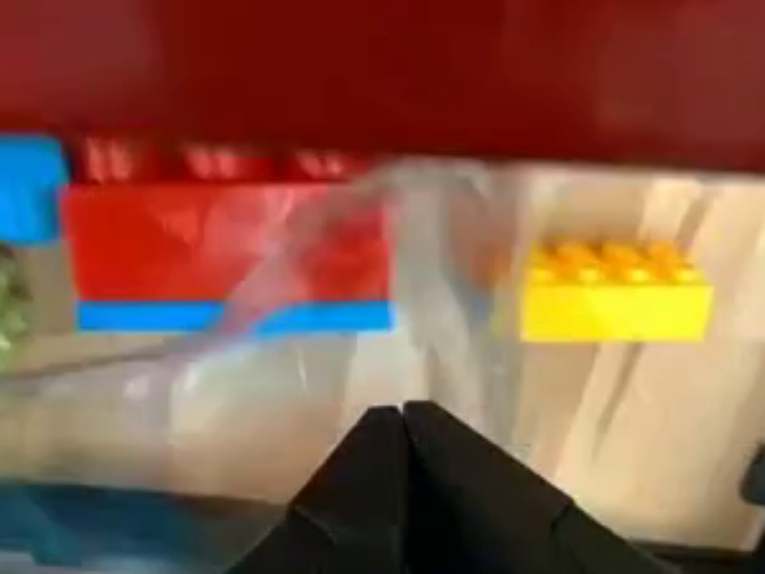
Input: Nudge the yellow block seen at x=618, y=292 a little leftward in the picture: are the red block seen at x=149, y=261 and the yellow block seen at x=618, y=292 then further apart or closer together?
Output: closer together
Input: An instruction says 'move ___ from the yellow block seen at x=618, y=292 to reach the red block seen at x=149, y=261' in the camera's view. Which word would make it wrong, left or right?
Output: right
